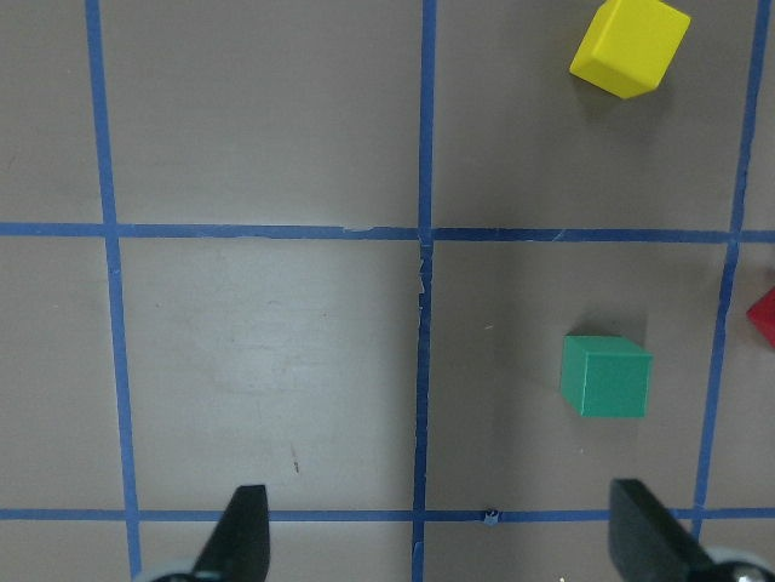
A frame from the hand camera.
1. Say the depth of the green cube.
That's 16 inches.
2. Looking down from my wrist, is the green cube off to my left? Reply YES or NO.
NO
